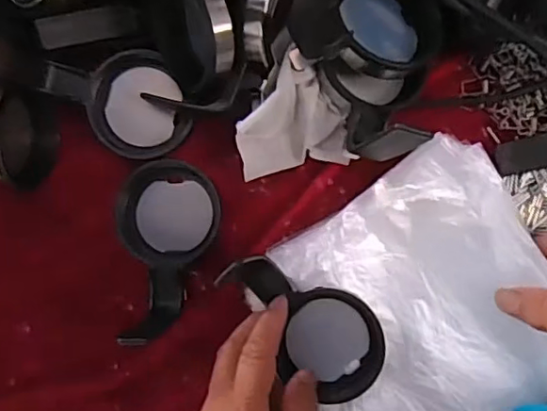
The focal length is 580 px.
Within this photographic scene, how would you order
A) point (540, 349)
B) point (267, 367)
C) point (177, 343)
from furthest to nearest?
point (177, 343)
point (540, 349)
point (267, 367)

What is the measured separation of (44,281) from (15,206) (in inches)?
2.33

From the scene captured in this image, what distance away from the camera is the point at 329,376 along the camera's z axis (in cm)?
38.3

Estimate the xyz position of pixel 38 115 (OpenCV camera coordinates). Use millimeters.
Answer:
(-167, -64, 408)

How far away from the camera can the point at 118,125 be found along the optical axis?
0.40 m

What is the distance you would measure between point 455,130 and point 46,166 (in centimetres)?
29.0

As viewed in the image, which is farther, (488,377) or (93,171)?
(93,171)

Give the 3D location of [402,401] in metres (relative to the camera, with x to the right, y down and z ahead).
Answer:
(0.084, 0.127, 0.375)

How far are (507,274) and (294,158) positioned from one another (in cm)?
15.1

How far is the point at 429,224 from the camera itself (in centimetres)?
37.4

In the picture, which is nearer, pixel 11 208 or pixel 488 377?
pixel 488 377

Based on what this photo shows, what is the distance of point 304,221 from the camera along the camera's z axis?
0.40 metres

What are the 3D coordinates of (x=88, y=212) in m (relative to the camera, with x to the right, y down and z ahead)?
(-0.140, 0.005, 0.436)

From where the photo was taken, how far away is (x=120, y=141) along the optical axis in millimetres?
396

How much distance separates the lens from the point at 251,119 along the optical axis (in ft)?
1.13

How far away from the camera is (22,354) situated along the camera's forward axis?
0.42 metres

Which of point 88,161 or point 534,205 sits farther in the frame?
point 88,161

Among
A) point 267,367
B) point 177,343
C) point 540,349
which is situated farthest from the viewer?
point 177,343

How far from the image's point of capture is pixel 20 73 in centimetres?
39.0

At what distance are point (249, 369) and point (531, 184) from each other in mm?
217

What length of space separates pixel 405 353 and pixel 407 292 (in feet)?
0.13

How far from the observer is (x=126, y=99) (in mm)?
404

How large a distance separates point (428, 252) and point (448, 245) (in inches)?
0.52
